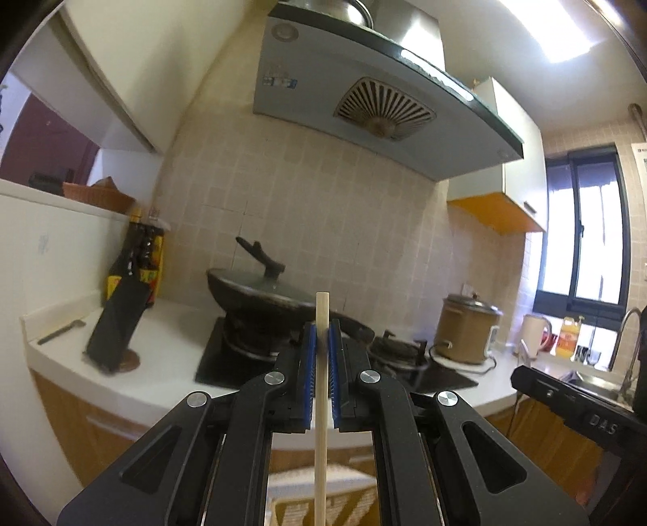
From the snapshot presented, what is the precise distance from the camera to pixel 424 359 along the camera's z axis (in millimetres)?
733

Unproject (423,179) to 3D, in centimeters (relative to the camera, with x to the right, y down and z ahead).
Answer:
(47.1, -41.9, 104.5)

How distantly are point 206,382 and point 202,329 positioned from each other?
10.84 inches

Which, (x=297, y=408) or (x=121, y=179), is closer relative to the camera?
(x=297, y=408)

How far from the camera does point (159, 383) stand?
301 millimetres

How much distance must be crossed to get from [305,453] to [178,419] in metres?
0.378

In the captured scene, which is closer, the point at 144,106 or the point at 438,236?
the point at 144,106

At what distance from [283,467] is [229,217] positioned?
76.6 cm

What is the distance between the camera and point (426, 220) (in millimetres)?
1063

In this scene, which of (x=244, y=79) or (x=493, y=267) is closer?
(x=244, y=79)

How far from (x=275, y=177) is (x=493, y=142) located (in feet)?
2.599

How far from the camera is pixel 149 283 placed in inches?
23.17

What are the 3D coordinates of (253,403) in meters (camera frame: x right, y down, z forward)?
(-0.021, 0.041, 0.065)

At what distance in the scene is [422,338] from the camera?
104.3 centimetres

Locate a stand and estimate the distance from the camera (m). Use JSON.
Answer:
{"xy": [117, 328], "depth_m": 0.287}

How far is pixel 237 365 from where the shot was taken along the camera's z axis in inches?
18.10

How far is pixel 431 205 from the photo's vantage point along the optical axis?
1069mm

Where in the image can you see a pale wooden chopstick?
(321, 409)

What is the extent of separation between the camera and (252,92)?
79.2cm
